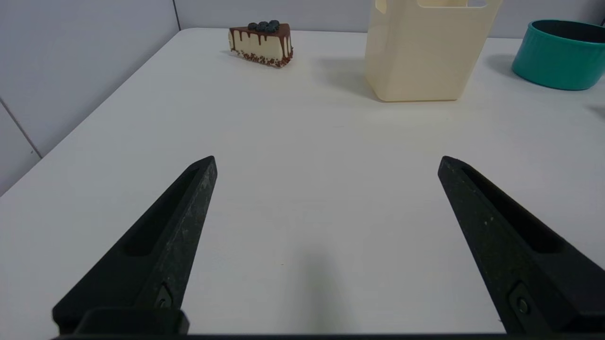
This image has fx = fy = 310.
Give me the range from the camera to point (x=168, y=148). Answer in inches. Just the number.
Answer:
11.8
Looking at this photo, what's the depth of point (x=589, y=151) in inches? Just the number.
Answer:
12.2
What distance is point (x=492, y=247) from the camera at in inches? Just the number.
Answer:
3.5
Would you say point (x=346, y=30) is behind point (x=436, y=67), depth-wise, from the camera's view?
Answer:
Yes.
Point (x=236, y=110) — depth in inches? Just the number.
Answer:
14.1
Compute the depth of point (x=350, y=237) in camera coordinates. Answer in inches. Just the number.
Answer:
8.7
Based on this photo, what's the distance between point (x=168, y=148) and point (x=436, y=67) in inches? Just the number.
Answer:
12.0
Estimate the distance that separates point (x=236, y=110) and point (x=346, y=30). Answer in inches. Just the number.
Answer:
13.7
